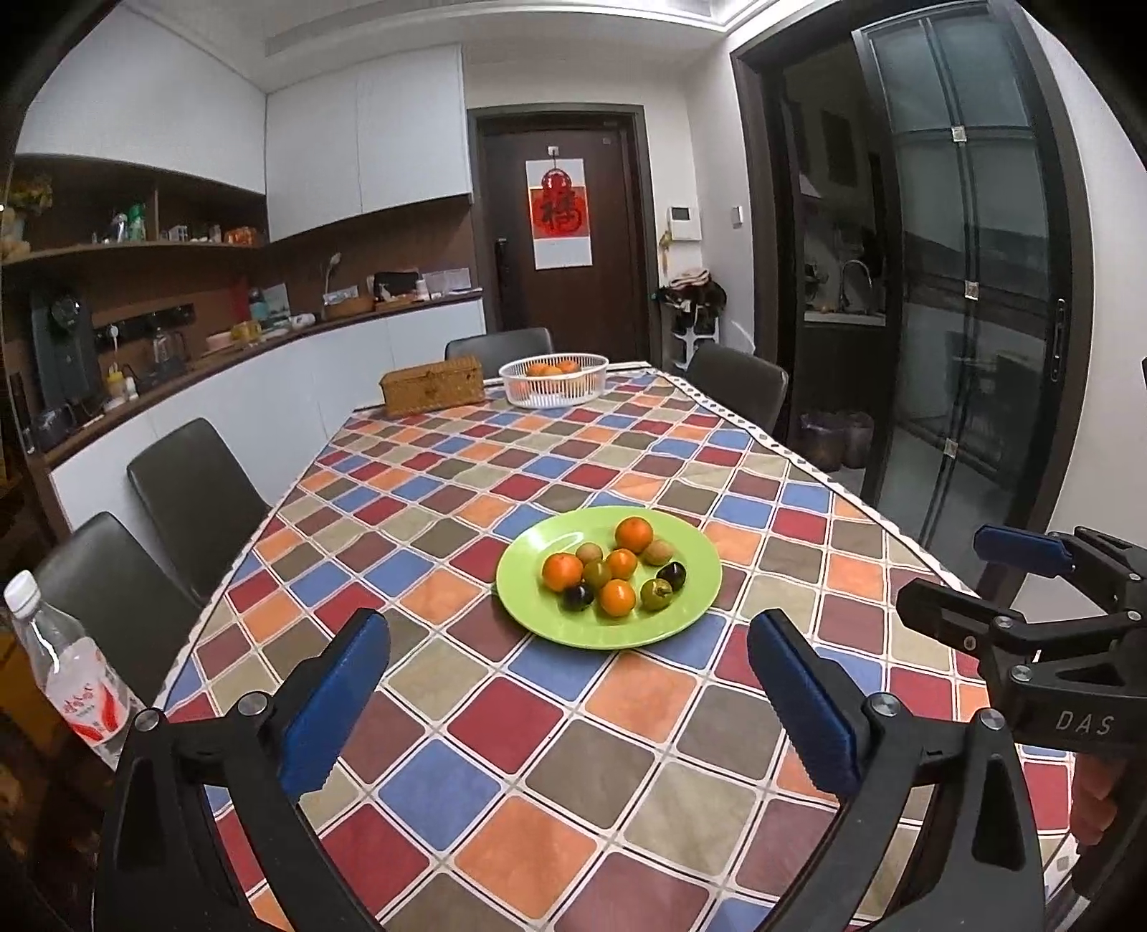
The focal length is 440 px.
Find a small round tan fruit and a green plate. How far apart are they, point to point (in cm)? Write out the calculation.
Small round tan fruit: pixel (659, 551), depth ≈ 43.3 cm
Green plate: pixel (527, 600), depth ≈ 39.7 cm
Difference across the image ≈ 13.4 cm
Depth difference = 43.3 - 39.7 = 3.6 cm
Total distance = √(difference across the image² + depth difference²) = √(13.4² + 3.6²) = 13.9 cm
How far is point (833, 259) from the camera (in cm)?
222.4
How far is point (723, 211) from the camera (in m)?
1.84
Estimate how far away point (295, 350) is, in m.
1.66
